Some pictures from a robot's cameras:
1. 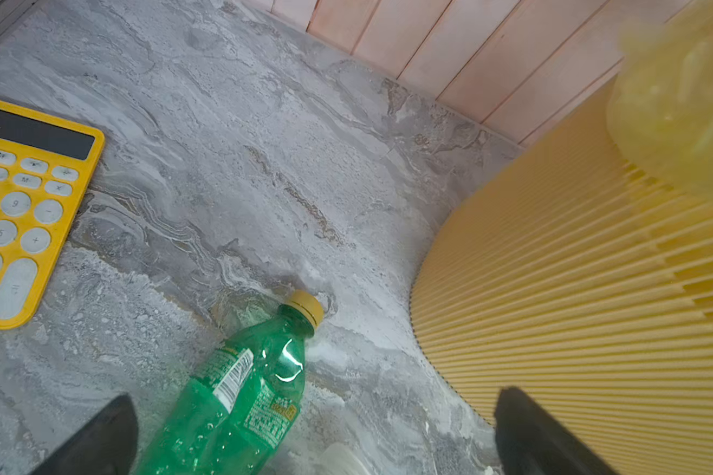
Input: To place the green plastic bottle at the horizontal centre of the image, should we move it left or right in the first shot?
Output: right
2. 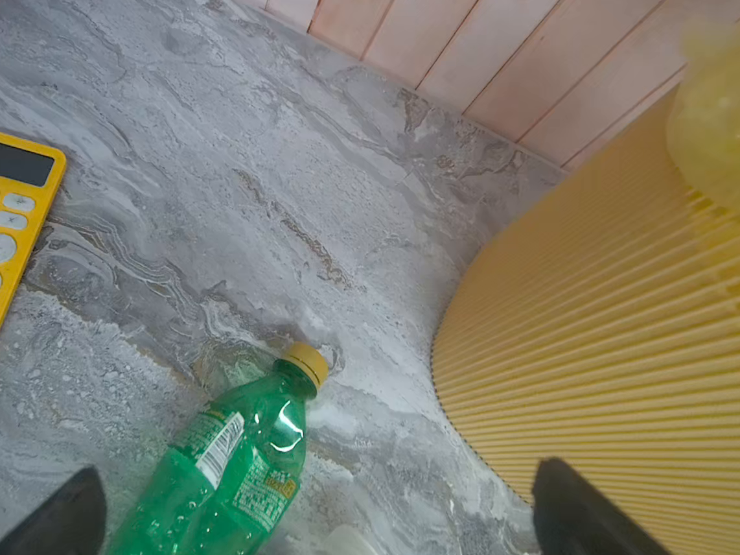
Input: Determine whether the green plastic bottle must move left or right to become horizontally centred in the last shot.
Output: right
